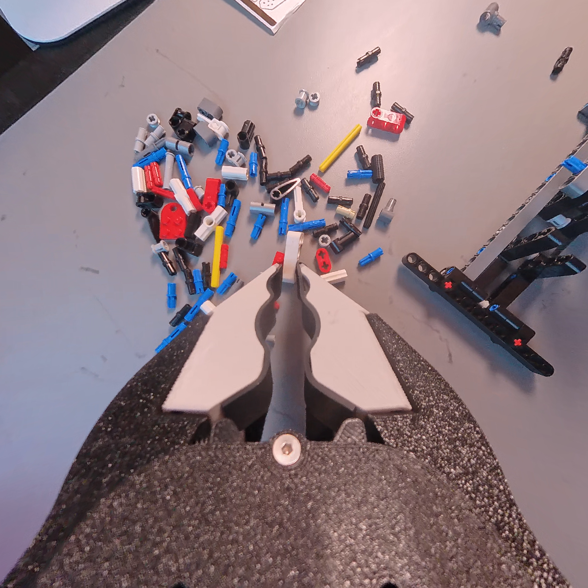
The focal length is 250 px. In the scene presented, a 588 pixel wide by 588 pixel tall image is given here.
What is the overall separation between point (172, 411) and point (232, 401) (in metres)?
0.015

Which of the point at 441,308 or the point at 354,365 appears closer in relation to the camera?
the point at 354,365

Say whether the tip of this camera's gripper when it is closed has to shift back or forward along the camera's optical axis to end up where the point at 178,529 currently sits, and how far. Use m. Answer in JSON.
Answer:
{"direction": "back", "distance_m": 0.111}

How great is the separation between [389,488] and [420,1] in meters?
0.277

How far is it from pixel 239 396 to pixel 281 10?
0.812 feet

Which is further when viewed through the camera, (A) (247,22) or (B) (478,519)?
(A) (247,22)

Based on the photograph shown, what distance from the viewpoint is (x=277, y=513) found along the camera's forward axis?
0.143 ft

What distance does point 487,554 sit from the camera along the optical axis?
0.040m

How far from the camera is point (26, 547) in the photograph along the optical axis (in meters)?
0.149

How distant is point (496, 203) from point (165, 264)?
0.215 metres

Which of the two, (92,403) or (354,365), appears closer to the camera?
(354,365)

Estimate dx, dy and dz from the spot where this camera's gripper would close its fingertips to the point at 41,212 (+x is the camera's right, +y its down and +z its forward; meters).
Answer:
(-0.169, -0.040, 0.013)

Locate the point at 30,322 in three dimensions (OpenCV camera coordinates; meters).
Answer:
(-0.171, 0.018, 0.160)

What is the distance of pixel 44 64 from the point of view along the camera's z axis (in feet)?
0.570

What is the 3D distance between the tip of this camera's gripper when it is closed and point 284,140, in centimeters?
9.0

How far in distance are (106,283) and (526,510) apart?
11.45 inches

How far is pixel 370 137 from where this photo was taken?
0.165 meters

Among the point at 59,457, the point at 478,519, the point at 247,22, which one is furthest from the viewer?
the point at 247,22

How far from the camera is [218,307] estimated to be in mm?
101

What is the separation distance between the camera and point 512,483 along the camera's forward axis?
146 mm

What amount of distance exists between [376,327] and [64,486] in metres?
0.189

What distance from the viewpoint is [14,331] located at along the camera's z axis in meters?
0.160

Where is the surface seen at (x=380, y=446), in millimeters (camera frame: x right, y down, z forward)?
(19, 33, 53)

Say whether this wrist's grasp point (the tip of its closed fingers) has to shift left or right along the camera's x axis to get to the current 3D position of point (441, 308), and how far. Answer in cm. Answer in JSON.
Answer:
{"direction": "right", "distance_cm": 9.3}

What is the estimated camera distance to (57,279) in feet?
0.531

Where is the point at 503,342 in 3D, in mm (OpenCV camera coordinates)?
(120, 28, 141)

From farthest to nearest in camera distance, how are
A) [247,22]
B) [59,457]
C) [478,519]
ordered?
[247,22], [59,457], [478,519]
